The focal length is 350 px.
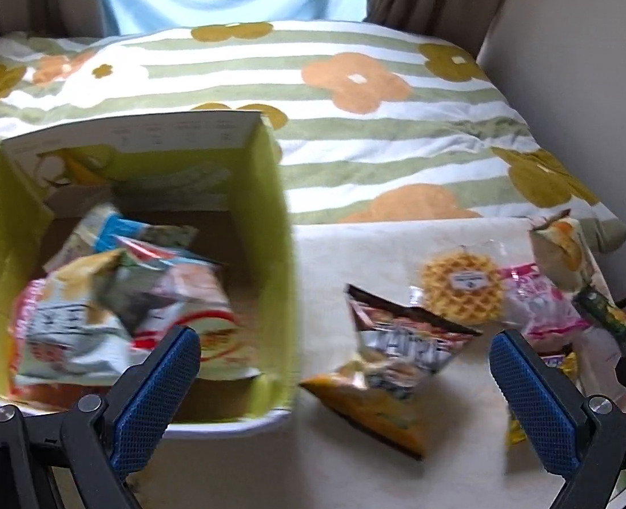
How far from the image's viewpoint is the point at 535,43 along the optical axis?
83.7cm

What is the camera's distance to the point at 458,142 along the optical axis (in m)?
0.759

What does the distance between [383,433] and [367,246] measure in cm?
19.2

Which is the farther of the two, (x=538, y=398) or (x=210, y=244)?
(x=210, y=244)

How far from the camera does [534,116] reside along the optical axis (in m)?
0.935

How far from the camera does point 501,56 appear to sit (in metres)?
1.027

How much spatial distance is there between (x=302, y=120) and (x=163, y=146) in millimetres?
503

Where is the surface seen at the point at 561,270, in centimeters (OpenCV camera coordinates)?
(27.2, 2.3, 31.8)

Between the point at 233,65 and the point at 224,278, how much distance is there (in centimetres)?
74.1

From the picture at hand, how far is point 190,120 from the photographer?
0.287 m

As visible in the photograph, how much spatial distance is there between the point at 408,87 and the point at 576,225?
67.8 cm

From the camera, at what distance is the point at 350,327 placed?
321 mm

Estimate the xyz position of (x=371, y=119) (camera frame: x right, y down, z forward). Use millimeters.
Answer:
(133, -316, 775)

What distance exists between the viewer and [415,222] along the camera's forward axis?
398 millimetres

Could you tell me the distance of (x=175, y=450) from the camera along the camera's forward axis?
248 mm

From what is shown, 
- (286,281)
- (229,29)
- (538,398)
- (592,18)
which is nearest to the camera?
(538,398)

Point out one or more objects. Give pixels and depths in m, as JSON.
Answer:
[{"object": "green cardboard box", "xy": [284, 247], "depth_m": 0.228}]
